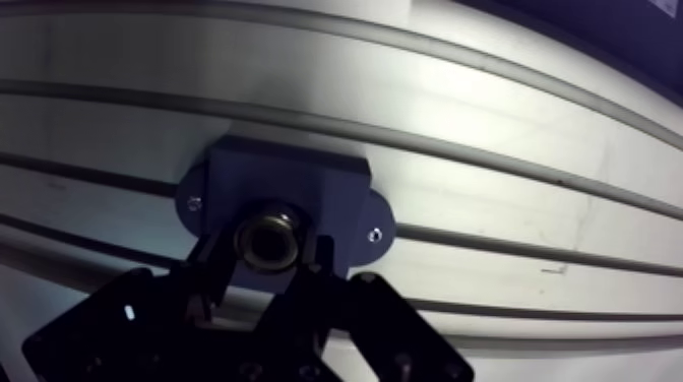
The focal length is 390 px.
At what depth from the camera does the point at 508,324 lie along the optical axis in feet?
0.813

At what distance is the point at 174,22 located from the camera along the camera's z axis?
166mm

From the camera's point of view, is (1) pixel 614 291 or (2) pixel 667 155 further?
(1) pixel 614 291

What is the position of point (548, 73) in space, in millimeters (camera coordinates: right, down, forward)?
(112, -68, 177)

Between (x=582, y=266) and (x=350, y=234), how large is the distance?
0.172 meters

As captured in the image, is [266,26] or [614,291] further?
[614,291]

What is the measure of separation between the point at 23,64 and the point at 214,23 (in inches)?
5.12

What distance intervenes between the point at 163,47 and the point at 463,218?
18.6 cm

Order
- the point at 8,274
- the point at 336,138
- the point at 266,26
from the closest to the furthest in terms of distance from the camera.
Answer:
the point at 266,26
the point at 336,138
the point at 8,274

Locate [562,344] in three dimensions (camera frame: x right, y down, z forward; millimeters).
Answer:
(178, 114, 256)

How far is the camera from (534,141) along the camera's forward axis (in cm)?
19.2

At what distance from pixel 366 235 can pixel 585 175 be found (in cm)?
13.9

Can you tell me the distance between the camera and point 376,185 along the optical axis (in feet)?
0.667

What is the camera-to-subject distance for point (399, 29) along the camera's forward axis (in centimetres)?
17.2

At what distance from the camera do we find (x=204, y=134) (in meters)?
0.191

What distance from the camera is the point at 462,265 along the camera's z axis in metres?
0.225

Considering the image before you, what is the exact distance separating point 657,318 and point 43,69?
0.515 m

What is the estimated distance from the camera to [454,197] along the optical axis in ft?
0.677

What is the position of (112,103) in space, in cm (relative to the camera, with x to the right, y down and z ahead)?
(-12.3, -5.4, 18.2)

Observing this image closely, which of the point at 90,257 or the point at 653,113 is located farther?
the point at 90,257

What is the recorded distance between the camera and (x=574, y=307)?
24.4 cm

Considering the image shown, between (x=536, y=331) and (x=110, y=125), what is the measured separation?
31.5 cm

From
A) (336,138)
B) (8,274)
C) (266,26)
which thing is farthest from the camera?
(8,274)
